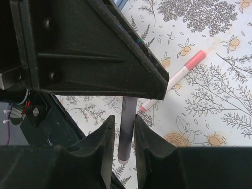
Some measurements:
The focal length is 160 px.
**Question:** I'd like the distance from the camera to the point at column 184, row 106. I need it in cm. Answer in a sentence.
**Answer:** The depth is 23.5 centimetres.

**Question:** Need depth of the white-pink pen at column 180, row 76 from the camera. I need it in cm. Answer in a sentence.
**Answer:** I'd estimate 23.9 centimetres.

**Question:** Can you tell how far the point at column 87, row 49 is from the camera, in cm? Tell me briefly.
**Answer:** 9.5 centimetres, roughly.

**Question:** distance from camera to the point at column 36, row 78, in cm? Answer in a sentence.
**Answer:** It's about 9.2 centimetres away.

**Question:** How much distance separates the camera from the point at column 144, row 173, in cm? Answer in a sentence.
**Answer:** The depth is 6.8 centimetres.

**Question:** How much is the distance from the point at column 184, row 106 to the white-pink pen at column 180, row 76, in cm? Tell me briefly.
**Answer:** About 4.4 centimetres, straight-line.

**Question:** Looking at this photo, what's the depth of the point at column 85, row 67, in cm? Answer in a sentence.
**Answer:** Its depth is about 10.0 centimetres.

